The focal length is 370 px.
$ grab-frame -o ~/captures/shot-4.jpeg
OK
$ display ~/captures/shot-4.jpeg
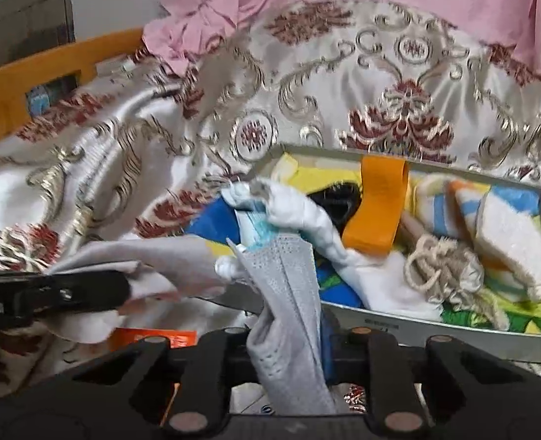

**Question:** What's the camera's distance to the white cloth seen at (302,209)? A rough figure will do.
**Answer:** Approximately 11 inches.

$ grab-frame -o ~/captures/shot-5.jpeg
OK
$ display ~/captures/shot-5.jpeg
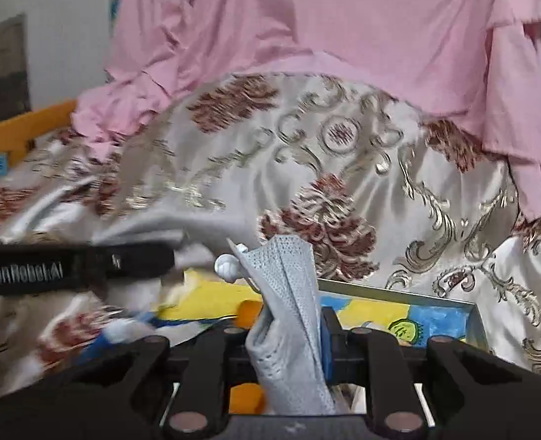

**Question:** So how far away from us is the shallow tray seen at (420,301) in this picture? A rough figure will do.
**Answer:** Approximately 15 inches.

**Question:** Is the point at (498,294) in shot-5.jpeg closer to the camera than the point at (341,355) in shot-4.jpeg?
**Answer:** Nope.

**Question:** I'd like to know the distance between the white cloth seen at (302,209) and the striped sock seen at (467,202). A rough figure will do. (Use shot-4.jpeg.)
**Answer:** Approximately 6 inches.

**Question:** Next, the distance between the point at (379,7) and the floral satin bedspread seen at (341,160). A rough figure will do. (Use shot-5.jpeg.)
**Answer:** Approximately 21 inches.

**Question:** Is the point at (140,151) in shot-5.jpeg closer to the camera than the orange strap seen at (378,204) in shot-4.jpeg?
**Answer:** Nope.

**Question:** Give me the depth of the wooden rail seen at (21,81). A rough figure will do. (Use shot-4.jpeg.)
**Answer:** Approximately 19 inches.

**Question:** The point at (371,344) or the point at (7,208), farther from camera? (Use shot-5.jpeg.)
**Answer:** The point at (7,208).

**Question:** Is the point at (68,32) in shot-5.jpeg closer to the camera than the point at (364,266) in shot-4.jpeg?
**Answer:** Nope.

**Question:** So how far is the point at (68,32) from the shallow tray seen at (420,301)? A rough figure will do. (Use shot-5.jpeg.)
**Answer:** Approximately 55 inches.

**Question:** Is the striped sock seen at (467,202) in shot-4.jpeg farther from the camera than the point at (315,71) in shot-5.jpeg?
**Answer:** Nope.

